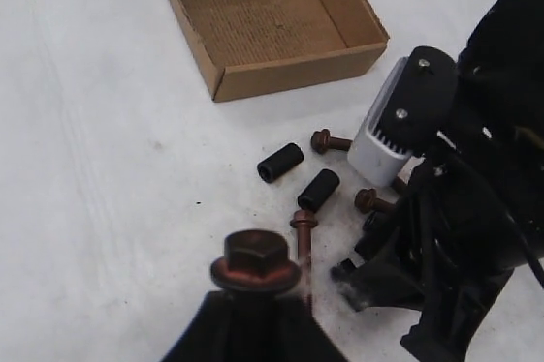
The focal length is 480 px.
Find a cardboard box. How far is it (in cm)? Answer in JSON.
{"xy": [274, 33], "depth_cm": 43.9}
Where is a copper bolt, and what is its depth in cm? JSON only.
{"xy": [255, 264], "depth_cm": 10.5}
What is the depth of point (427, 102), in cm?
21.9
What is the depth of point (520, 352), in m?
0.350
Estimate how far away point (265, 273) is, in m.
0.105
